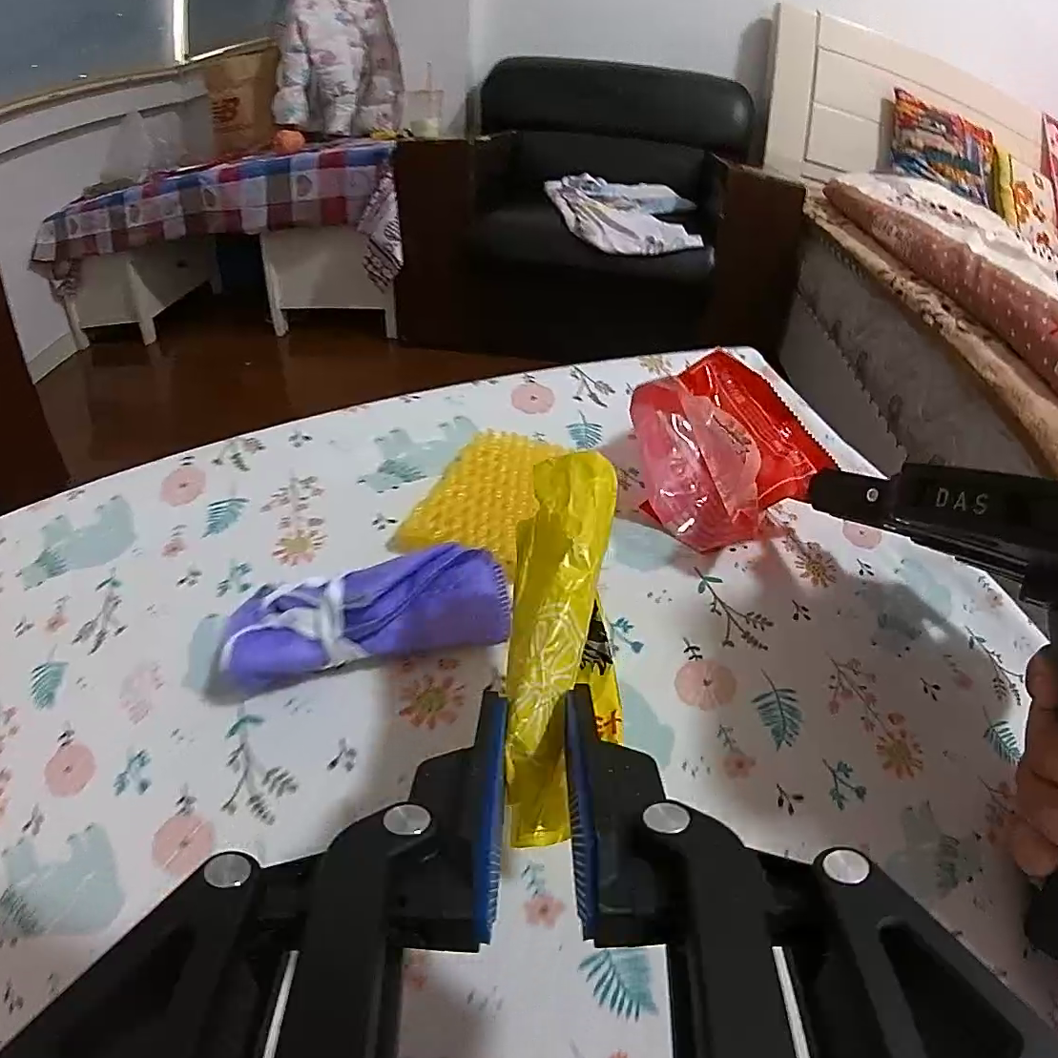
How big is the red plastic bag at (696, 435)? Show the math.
Real size ≈ 7.0 cm
Opposite edges: (652, 382), (762, 513)
Size in the image = √((762 - 652)² + (513 - 382)²) = 171 px
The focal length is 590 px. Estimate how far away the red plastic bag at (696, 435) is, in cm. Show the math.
Distance from the camera = focal length · real size / size in the image = 590 · 7.0 / 171 = 24.2 cm
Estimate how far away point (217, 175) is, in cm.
110.0
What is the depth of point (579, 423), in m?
0.300
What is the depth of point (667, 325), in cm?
121.4
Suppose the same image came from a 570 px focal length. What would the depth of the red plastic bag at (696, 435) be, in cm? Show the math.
Distance from the camera = focal length · real size / size in the image = 570 · 7.0 / 171 = 23.3 cm
